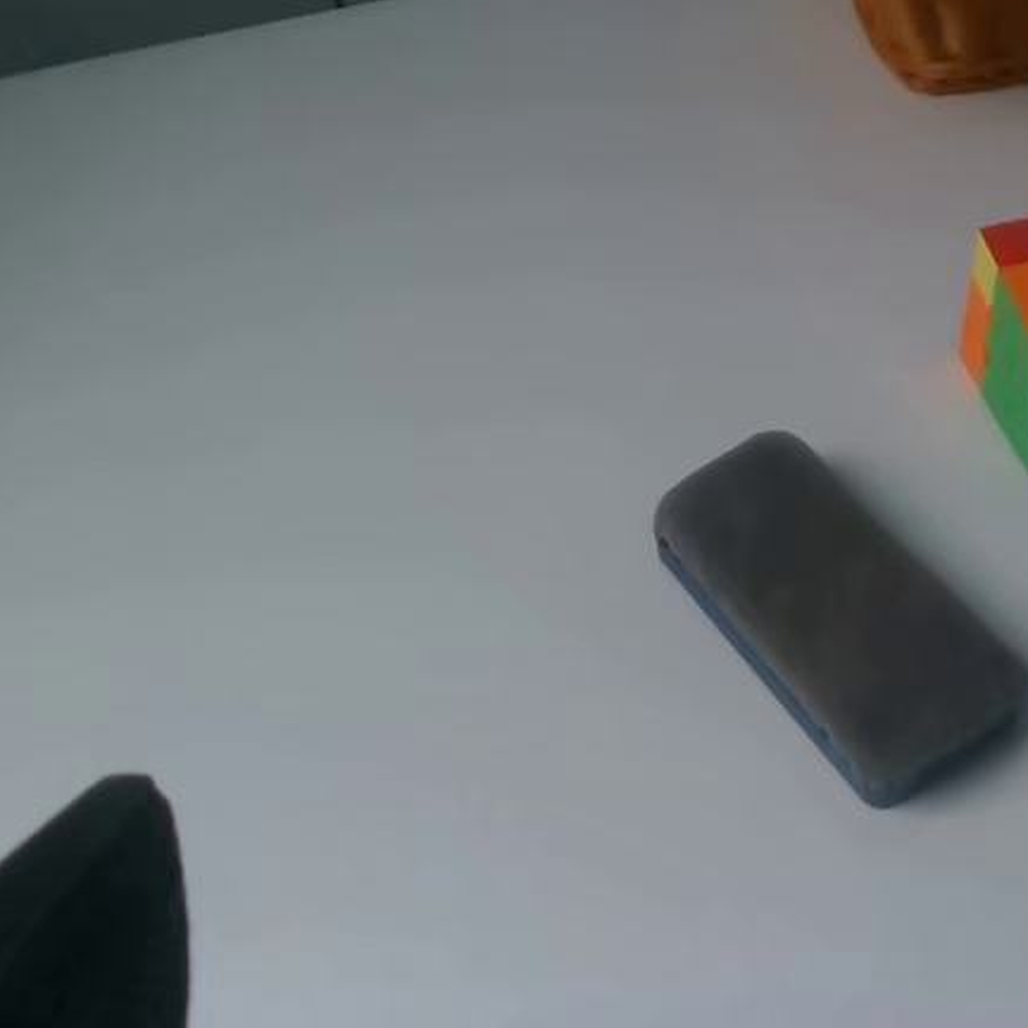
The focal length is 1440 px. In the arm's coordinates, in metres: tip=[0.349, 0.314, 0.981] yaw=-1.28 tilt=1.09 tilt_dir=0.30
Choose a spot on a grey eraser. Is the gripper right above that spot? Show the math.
Grey eraser: at (841, 612)
Where the gripper would land: below the image
Offset right in the image: about 0.068 m
Offset up in the image: about 0.168 m
Image right, in the arm's axes = (cos(yaw), sin(yaw)) = (cos(-1.28), sin(-1.28)) = (0.287, -0.958)
Image up, in the arm's axes = (-sin(yaw), cos(yaw)) = (0.958, 0.287)
Move = offset right * image right + offset up * image up = 0.068 * (0.287, -0.958) + 0.168 * (0.958, 0.287) = (0.180, -0.017) m
Target = tip + move = (0.349, 0.314) + (0.180, -0.017) = (0.529, 0.297) m
Length of the move = sqrt(0.180^2 + (-0.017)^2) = 0.181 m
Lined up (within 0.02 m)? 0.181 >= 0.02, so no
